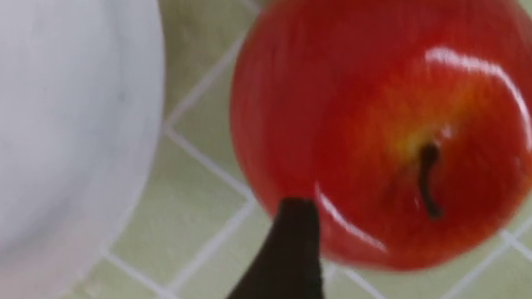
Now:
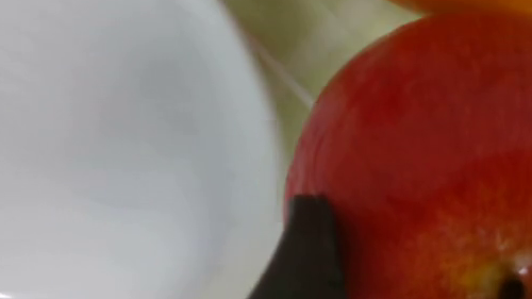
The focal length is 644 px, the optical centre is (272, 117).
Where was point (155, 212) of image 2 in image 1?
[38, 99]
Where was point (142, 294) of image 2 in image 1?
[39, 194]
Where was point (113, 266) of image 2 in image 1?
[3, 166]
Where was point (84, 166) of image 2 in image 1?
out of view
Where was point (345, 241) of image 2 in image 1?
on the gripper
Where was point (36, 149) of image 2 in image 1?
out of view
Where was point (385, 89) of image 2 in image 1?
moved
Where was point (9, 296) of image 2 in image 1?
out of view
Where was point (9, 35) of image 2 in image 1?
out of view
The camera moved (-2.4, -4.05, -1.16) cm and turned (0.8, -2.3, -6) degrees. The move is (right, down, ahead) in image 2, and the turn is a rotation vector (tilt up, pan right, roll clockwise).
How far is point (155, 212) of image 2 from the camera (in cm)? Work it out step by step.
Same point in image 1: (38, 99)
Lens distortion: small
Without the rotation = (38, 99) rotated by (-0.8, 2.3, 6) degrees = (70, 85)
Shift in y = 85 − 212 = -127 px
Pixels from centre = 85 − 117 = -32 px
Depth = (focal length × move down − pixels from centre × move ahead) / shift = (644 × (-4.05) − (-32) × (-1.16)) / (-127) = (-2608.2 − 37.12) / (-127) = -2645.32 / (-127) = 20.8 cm
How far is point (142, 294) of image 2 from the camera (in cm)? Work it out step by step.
Same point in image 1: (39, 194)
Lens distortion: small
Without the rotation = (39, 194) rotated by (-0.8, 2.3, 6) degrees = (60, 179)
Shift in y = 179 − 294 = -115 px
Pixels from centre = 179 − 117 = 62 px
Depth = (focal length × move down − pixels from centre × move ahead) / shift = (644 × (-4.05) − 62 × (-1.16)) / (-115) = (-2608.2 − (-71.92)) / (-115) = -2536.28 / (-115) = 22.1 cm
